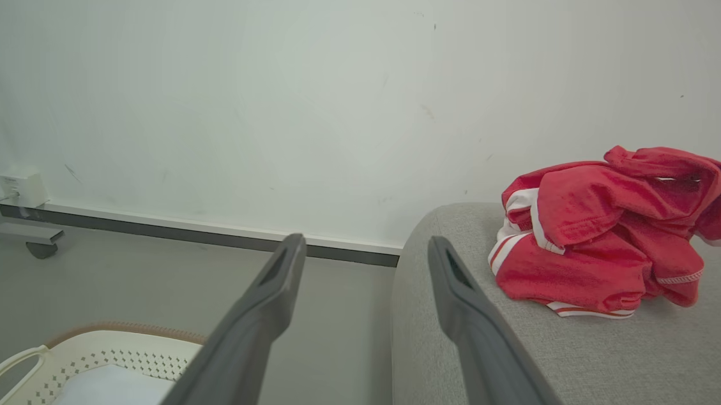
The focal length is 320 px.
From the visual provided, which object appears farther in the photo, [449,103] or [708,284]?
[449,103]

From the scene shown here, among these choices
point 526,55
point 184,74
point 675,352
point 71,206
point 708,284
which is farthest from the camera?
point 71,206

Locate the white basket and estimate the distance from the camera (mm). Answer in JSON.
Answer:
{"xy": [89, 360], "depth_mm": 452}

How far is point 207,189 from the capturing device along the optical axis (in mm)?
823

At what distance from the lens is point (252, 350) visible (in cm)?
6.8

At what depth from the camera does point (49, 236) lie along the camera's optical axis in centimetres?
73.6

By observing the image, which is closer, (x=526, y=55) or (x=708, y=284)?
(x=708, y=284)

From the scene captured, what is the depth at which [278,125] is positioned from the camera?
0.734 meters

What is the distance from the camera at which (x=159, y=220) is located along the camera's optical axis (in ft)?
2.848

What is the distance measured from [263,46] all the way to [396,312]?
0.587 meters

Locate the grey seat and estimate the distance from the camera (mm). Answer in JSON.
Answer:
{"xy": [633, 365], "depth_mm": 226}

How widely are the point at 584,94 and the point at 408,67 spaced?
0.375 m

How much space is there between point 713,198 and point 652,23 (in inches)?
21.90

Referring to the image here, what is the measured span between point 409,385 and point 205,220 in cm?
73.2

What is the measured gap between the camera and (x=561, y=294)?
0.271m

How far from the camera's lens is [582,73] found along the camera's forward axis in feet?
2.050

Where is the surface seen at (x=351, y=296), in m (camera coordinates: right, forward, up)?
(-0.024, 0.766, -0.236)

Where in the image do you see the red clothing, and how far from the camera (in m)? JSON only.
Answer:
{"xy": [621, 228], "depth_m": 0.269}

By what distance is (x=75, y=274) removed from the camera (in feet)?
2.423

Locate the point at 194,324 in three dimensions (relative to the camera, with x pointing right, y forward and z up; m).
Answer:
(-0.353, 0.648, -0.258)
